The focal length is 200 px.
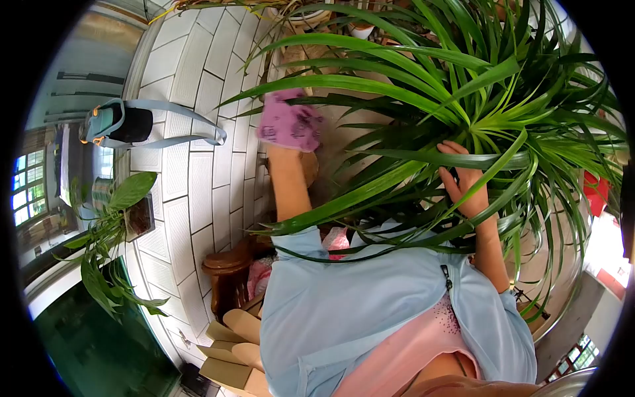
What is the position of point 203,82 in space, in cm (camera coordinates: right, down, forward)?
(-40.2, -42.2, 48.2)

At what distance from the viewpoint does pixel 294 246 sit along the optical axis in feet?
1.15

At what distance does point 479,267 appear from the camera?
0.975 feet

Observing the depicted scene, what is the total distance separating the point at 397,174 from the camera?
0.977 feet

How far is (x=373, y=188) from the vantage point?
0.29m

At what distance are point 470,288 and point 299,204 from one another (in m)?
0.31

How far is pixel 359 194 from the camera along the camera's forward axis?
0.29 metres

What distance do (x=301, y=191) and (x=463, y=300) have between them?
309 mm

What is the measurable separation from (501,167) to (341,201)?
0.714 ft

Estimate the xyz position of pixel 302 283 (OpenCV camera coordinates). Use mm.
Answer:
(-32, 98, 266)

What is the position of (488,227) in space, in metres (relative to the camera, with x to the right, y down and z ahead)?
(0.285, 0.029, 0.273)

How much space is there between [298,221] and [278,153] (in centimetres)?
12.0

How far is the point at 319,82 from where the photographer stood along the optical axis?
0.679 ft

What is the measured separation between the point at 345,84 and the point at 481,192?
27.8 cm

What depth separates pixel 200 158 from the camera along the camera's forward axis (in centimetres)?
59.3

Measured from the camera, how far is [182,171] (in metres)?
0.50

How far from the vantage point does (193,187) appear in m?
0.57
